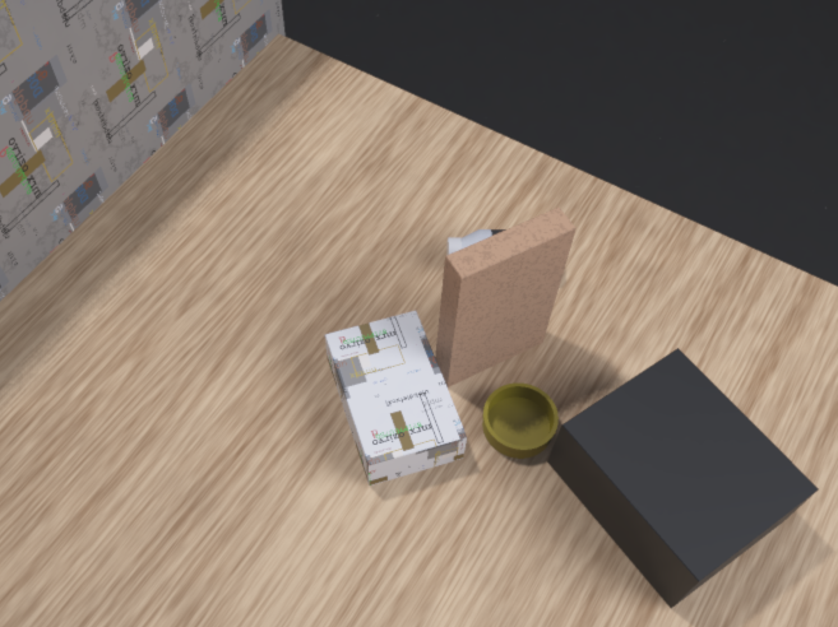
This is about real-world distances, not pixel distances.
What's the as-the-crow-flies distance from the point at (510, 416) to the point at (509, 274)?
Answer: 16.5 cm
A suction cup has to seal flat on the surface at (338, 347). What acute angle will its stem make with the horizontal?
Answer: 89°
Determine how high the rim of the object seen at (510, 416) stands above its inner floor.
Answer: 2.0 cm
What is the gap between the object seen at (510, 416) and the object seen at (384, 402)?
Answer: 2.6 cm
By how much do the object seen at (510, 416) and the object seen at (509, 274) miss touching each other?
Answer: 3.2 cm
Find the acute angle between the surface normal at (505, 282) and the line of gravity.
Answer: 90°
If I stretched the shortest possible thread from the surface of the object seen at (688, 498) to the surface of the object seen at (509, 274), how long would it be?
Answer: 10.2 cm
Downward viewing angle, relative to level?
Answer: 57°
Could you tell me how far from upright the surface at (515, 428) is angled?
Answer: 90°
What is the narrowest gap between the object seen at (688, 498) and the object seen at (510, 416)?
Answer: 1.0 cm
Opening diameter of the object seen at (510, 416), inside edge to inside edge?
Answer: 6.1 cm
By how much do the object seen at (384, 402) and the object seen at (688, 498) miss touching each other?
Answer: 7.7 cm
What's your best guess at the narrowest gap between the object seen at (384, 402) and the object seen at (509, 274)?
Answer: 0.6 cm
